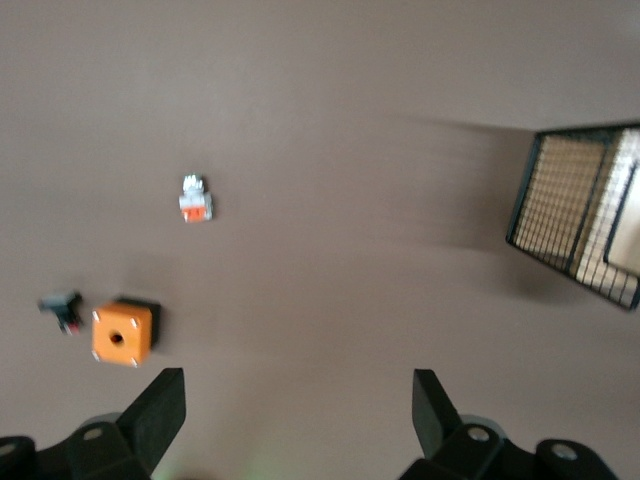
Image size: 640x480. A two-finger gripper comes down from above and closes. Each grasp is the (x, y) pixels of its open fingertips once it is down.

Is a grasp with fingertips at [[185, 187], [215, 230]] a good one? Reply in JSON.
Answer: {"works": false, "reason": "slips"}

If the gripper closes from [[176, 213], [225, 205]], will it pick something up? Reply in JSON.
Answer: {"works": true}

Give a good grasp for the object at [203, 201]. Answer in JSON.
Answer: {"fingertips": [[188, 169], [205, 224]]}

